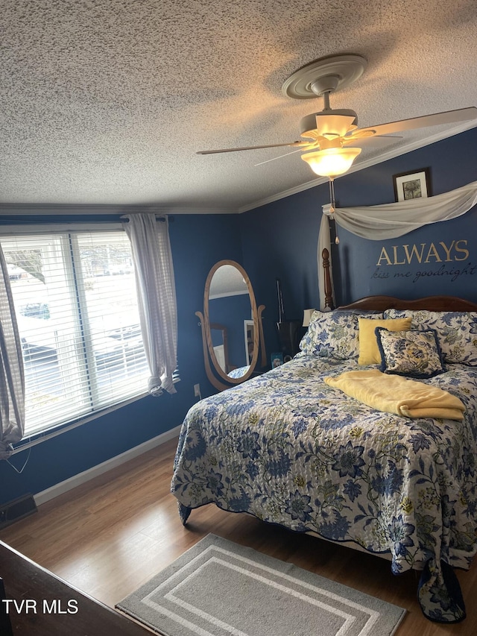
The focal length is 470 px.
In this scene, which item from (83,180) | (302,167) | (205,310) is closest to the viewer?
(83,180)

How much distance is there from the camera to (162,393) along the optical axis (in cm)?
440

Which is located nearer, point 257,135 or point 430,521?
point 430,521

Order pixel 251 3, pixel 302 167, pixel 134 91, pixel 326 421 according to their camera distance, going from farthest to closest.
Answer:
pixel 302 167 > pixel 326 421 > pixel 134 91 > pixel 251 3

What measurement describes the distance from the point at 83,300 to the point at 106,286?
0.27 m

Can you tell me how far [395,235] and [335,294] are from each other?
849mm

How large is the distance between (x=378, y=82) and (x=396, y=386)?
1690 millimetres

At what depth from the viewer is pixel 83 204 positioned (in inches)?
146

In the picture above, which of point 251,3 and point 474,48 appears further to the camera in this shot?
point 474,48

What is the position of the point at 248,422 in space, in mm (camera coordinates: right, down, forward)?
(58, 607, 2734)

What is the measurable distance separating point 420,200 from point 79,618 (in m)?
4.01

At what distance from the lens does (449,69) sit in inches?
90.8

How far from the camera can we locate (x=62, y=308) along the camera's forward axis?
11.9ft

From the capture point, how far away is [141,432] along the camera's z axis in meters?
4.24

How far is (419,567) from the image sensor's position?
2084 mm

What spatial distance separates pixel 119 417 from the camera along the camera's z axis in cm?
405

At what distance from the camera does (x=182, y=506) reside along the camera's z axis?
2959 mm

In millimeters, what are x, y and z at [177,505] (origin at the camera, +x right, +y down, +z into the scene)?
(-428, 1302, 3273)

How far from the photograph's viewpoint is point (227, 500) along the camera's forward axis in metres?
2.83

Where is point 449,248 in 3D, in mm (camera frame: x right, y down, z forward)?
(1778, -585, 3971)

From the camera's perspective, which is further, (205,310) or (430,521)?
(205,310)

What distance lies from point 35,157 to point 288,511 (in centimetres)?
231

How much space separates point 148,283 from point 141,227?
50 centimetres
